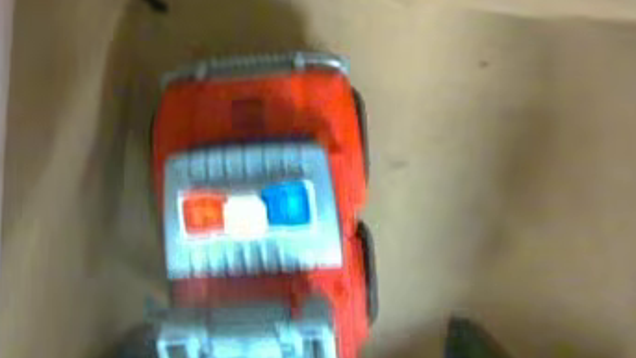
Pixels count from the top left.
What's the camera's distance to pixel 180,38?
19cm, roughly.
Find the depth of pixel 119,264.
Somewhere near 20cm.
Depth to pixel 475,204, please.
It's 21cm away.
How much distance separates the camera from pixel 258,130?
Around 14cm.
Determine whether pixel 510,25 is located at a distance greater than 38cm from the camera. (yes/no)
no
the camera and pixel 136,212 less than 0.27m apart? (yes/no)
yes
